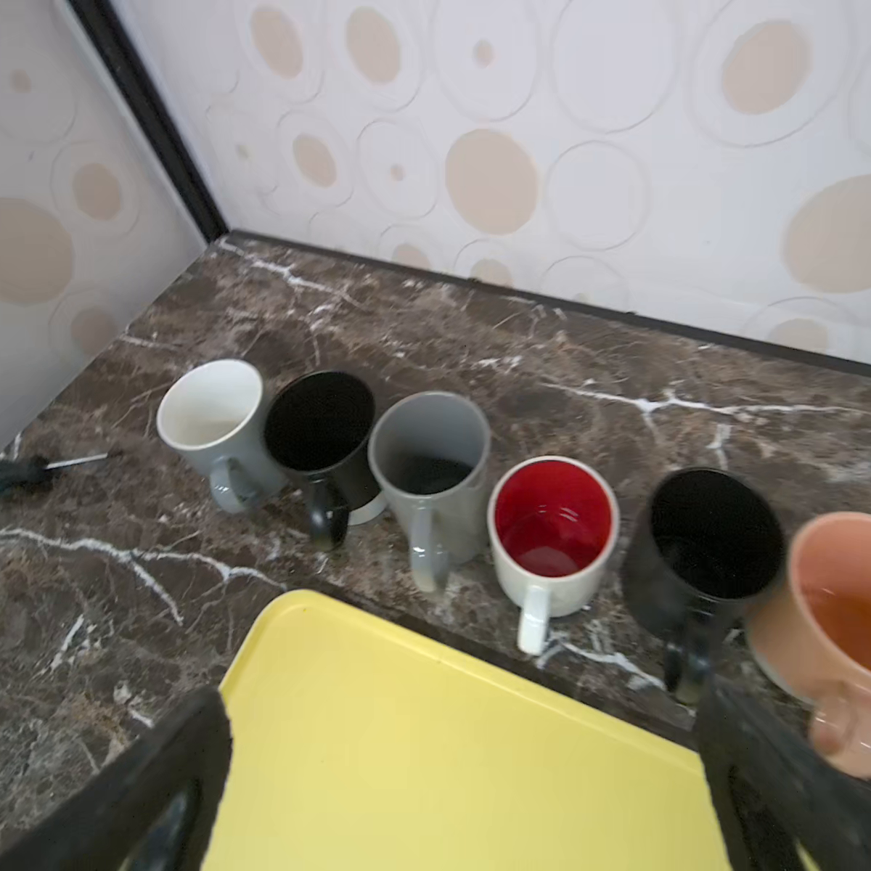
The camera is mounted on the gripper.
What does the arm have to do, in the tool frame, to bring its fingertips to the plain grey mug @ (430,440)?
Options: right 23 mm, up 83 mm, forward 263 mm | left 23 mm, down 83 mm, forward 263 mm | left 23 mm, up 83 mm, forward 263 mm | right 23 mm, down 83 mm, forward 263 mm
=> left 23 mm, down 83 mm, forward 263 mm
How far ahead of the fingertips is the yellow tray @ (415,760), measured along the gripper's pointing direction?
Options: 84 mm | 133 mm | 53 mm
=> 133 mm
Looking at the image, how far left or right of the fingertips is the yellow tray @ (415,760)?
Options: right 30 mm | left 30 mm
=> left 30 mm
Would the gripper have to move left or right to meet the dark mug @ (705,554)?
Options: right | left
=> right
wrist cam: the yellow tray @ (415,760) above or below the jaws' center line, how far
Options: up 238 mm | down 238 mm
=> down 238 mm
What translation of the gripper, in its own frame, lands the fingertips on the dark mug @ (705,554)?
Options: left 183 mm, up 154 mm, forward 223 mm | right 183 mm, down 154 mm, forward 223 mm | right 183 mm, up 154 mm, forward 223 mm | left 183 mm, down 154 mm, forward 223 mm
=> right 183 mm, down 154 mm, forward 223 mm
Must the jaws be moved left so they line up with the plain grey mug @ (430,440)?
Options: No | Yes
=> Yes
